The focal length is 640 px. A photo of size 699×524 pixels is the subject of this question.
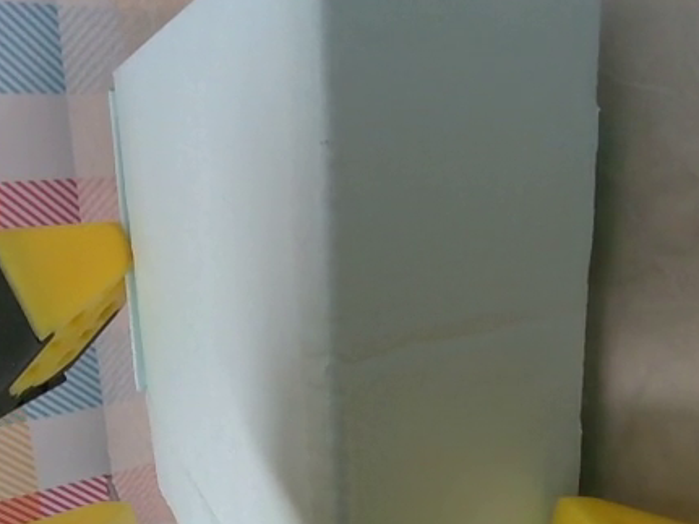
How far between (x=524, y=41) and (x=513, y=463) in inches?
2.12

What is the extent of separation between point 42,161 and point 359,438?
680mm

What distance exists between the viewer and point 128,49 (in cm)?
35.1

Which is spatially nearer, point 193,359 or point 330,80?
point 330,80

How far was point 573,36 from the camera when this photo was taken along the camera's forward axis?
0.080 meters

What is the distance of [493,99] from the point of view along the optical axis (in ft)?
0.247

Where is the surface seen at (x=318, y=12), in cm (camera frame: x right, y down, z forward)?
(-0.3, -2.5, 6.5)

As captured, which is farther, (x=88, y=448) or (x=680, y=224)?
(x=88, y=448)

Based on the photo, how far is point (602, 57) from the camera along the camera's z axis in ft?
0.299

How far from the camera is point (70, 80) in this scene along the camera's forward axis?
57.4 centimetres

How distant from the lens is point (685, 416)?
3.35 inches

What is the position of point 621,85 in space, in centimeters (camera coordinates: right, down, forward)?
(3.7, -2.4, 8.9)

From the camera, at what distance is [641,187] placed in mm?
88

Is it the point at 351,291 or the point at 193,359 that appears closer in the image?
the point at 351,291

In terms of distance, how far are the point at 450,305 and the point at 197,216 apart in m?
0.058

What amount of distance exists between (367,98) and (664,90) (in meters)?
0.042

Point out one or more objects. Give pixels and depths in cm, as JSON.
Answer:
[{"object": "box", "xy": [453, 226], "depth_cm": 7.5}]

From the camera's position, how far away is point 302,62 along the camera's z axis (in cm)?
6.7
